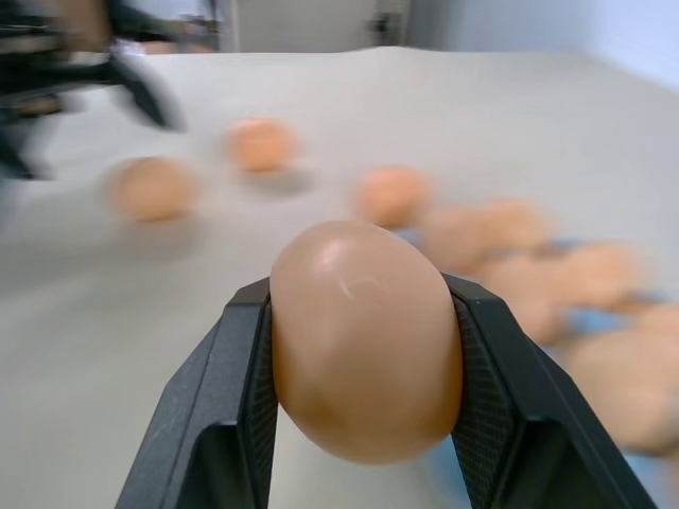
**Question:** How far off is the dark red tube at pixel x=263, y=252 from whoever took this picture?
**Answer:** Can't see any dark red tube

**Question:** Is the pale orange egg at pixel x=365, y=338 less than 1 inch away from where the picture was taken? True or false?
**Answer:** False

